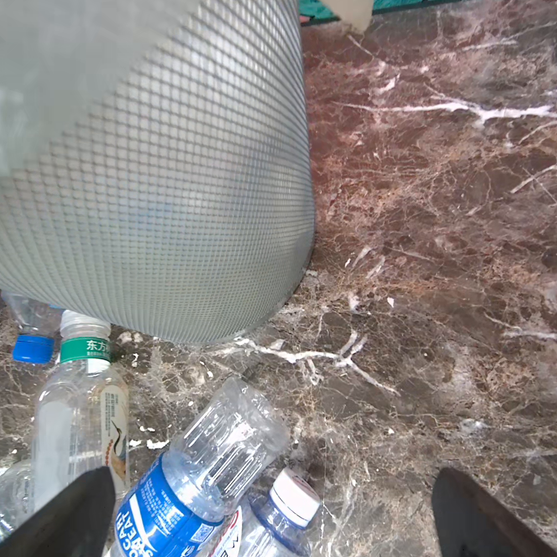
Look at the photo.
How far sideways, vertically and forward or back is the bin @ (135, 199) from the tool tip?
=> 4.8 cm left, then 6.4 cm up, then 6.2 cm forward
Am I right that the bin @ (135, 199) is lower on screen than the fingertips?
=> No
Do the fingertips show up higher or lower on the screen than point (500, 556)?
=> Higher
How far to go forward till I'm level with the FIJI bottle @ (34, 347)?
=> Roughly 19.4 cm
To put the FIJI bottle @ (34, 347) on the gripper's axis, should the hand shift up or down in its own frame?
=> Down
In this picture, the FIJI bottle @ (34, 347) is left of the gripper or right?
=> Left
